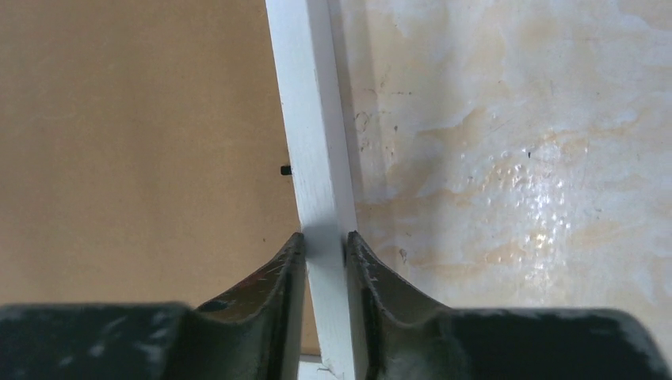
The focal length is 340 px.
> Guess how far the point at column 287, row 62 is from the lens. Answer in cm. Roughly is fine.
14 cm.
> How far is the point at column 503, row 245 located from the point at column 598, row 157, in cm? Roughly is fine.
5 cm.
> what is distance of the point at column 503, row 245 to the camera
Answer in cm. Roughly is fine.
15 cm.
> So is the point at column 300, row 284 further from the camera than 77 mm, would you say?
Yep.
